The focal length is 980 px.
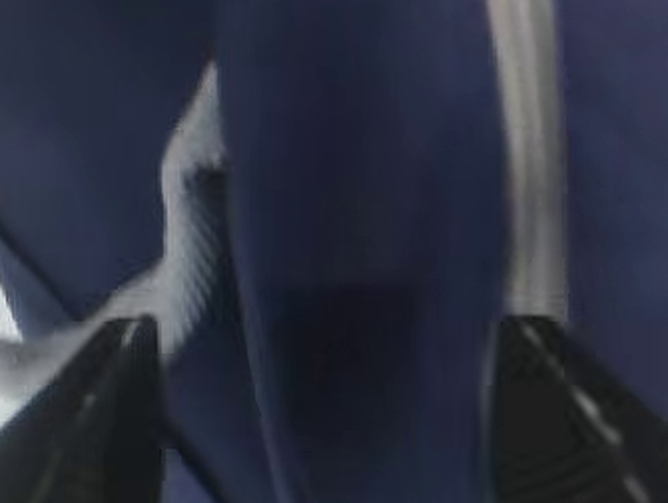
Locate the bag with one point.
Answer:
[349, 82]

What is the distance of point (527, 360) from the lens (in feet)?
0.350

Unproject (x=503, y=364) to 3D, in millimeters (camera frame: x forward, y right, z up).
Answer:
(114, 19, -13)

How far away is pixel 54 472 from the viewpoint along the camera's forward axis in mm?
85

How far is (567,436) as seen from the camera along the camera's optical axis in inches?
3.72

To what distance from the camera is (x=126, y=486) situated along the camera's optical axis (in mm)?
104

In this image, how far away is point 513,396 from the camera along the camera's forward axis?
4.35 inches

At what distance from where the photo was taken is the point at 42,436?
3.54 inches

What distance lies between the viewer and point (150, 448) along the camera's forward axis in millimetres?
114

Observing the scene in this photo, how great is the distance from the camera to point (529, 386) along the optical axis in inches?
4.13

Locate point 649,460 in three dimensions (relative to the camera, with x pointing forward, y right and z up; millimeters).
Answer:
(88, 27, -17)
